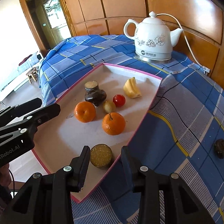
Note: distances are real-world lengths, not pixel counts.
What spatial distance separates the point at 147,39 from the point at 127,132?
12.19 inches

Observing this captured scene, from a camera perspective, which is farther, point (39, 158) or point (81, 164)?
point (39, 158)

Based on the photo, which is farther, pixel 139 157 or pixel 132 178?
pixel 139 157

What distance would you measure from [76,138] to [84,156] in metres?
0.112

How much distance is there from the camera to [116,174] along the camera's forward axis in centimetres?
14.7

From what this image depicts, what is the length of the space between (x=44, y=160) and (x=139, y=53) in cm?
43.8

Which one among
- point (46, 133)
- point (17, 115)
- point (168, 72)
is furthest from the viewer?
point (168, 72)

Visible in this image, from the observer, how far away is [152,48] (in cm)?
29.7

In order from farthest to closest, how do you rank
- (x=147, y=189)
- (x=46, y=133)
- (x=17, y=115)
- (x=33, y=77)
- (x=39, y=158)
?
(x=33, y=77) → (x=46, y=133) → (x=39, y=158) → (x=17, y=115) → (x=147, y=189)

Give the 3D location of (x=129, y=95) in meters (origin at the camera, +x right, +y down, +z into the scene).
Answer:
(0.039, -0.036, 0.232)

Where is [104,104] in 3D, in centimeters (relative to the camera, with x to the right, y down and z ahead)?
(-1.5, -1.5, 20.7)

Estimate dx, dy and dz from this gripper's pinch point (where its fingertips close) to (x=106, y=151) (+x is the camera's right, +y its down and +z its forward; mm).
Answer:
(0, 10, 18)

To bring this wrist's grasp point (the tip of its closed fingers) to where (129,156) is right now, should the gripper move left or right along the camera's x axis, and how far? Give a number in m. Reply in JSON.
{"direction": "right", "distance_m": 0.024}

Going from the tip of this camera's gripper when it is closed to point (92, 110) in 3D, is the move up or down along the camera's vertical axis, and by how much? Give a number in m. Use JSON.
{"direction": "up", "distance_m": 0.049}

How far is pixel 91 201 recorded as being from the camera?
4.84 inches

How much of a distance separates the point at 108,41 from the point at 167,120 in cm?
61.0

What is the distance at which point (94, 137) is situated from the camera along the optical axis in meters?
0.192

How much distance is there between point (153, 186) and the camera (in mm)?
54

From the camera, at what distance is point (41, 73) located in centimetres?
47.5

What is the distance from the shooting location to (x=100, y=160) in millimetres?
137

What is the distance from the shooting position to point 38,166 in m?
0.675

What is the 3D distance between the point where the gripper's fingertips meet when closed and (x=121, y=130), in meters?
0.052

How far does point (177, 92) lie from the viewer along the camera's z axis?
0.766ft

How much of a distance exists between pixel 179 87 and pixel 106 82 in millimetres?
209

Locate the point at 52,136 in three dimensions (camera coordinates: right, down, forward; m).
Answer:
(-0.131, 0.053, 0.203)

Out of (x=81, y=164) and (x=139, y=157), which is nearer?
(x=81, y=164)

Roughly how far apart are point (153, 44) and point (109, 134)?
320 millimetres
